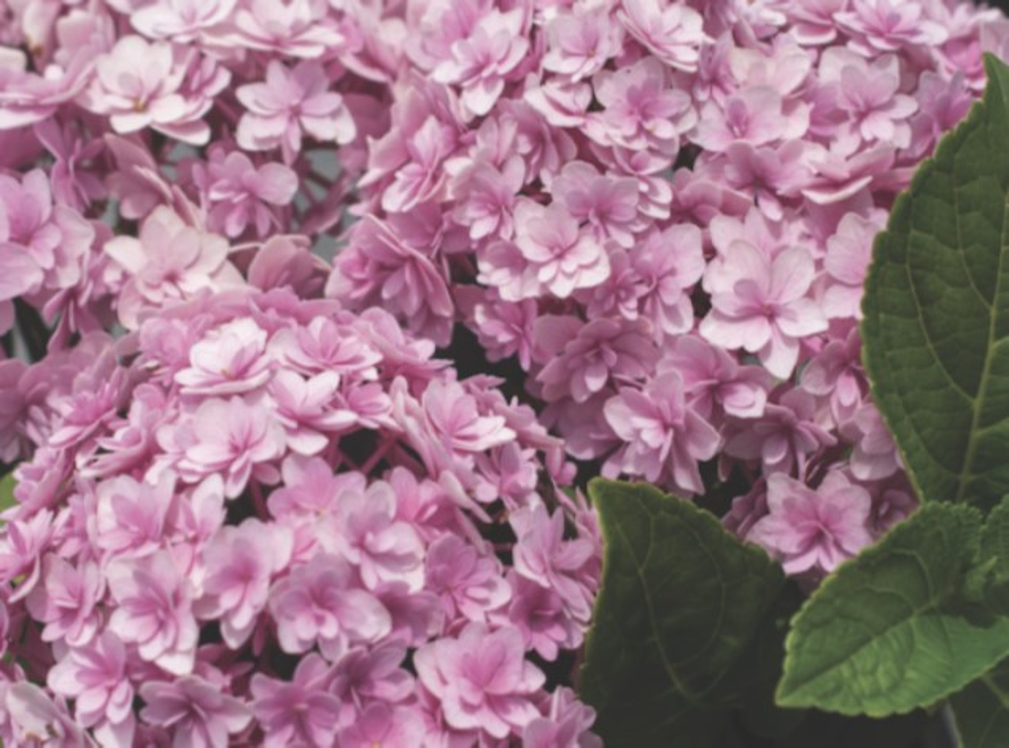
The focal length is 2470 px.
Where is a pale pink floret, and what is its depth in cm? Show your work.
Location: (156, 89)
Endpoints: (94, 80), (220, 91)
Span in pixels = √((220 − 94)² + (91 − 80)²) = 126 px
Physical span ≈ 3.4 cm
Distance from the camera = focal length × physical span ÷ span in pixels = 2470 × 3.4 ÷ 126 = 66.7 cm
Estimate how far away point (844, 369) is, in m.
0.612
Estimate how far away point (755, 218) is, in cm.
61.7
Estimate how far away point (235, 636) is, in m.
0.551
